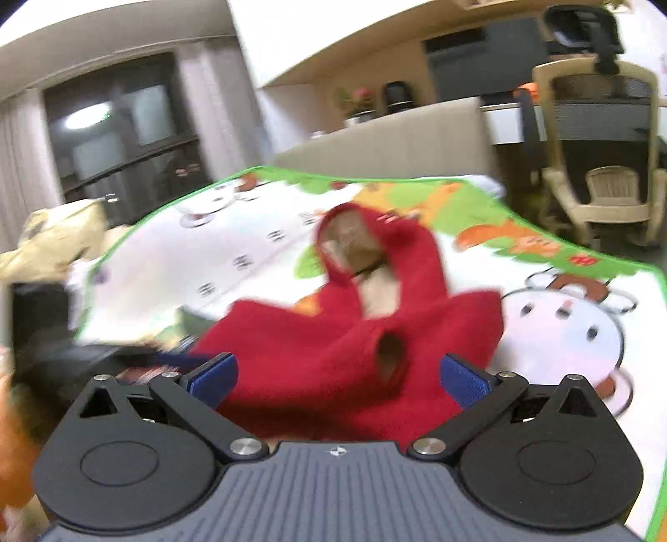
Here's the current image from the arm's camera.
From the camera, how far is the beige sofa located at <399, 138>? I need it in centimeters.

137 cm

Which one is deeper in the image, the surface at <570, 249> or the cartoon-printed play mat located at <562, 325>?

the surface at <570, 249>

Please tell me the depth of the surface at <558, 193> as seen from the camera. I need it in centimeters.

75 cm

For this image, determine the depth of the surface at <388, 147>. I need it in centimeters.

143 cm

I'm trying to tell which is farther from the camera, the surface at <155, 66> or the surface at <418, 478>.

the surface at <155, 66>

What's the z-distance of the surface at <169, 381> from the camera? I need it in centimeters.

8 cm

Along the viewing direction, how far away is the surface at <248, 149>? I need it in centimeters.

264 cm

